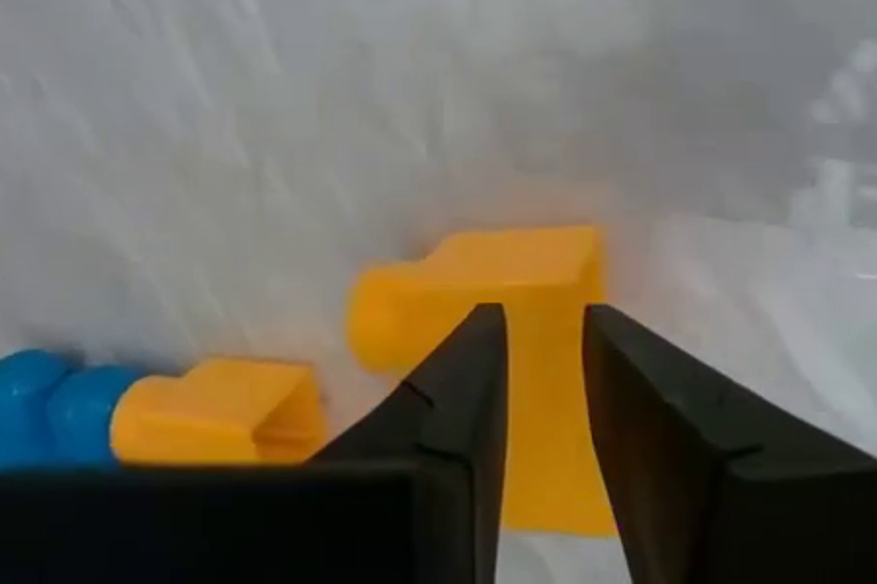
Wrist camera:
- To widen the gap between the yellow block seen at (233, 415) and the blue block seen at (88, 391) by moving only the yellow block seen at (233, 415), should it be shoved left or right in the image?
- right
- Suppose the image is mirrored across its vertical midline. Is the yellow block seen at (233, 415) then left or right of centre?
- right
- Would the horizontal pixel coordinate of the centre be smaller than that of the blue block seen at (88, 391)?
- no
